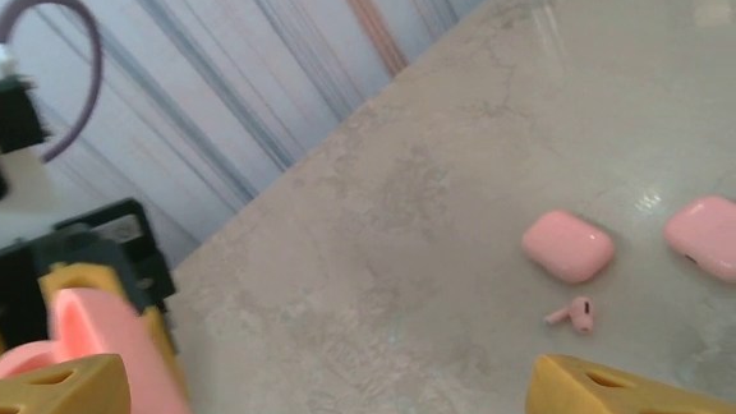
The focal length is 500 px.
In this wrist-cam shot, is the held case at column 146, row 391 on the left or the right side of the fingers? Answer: left
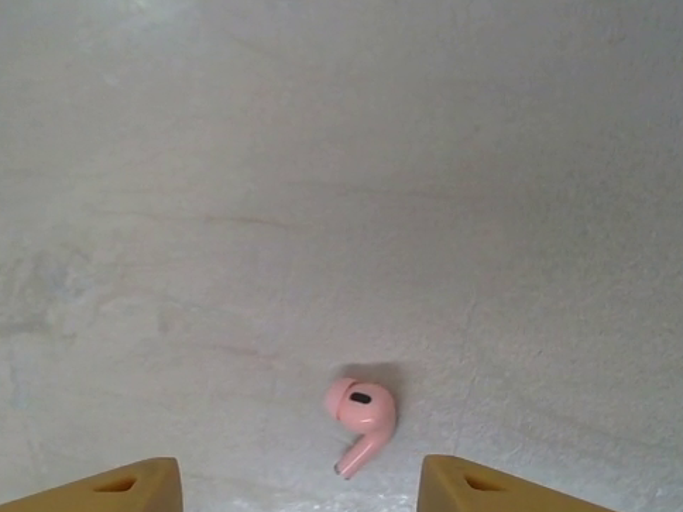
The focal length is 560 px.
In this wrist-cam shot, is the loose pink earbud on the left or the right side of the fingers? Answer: right
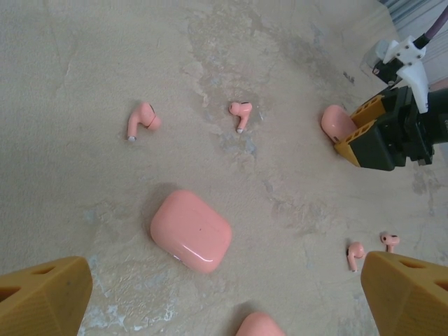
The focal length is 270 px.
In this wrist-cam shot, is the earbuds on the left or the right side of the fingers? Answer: left
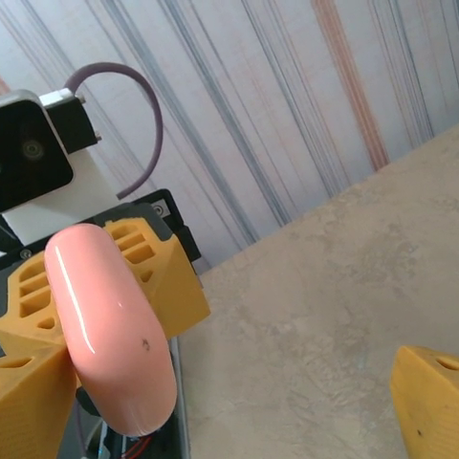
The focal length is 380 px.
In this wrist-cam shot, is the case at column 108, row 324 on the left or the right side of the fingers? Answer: left
